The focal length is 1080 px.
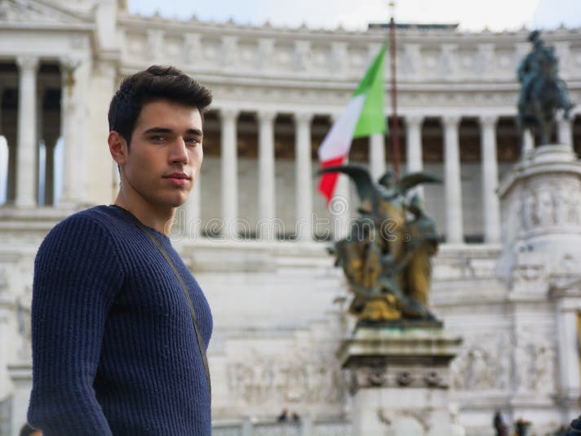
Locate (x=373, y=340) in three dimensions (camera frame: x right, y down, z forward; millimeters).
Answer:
(1383, 2051, 18020)

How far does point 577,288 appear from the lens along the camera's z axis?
108 feet

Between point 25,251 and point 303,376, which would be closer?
point 303,376

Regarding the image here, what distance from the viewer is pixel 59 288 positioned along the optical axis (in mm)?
3367

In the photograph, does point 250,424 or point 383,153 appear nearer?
point 250,424

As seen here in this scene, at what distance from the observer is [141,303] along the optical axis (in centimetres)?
351

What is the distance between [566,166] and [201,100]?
35249 mm

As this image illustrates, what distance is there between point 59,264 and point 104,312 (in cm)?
20

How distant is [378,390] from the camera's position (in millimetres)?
17973

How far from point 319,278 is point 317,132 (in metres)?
28.7

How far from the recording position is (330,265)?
5816cm

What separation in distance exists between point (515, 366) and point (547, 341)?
49.0 inches

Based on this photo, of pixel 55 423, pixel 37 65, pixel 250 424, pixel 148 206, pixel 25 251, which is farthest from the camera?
pixel 37 65

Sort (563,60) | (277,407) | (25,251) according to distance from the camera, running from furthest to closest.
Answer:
(563,60)
(25,251)
(277,407)

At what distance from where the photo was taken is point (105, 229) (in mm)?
3537

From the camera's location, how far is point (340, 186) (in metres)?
70.4

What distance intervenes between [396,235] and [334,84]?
5188 centimetres

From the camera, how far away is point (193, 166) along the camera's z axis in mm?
3798

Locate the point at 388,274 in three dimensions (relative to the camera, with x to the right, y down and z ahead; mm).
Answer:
(1691, 983, 18708)

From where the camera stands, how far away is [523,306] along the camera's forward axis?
34.2 meters

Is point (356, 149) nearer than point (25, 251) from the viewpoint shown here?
No

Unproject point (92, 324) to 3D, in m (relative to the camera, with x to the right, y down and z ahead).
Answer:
(-0.61, 0.33, 3.34)

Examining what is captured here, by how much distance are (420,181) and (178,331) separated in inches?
642
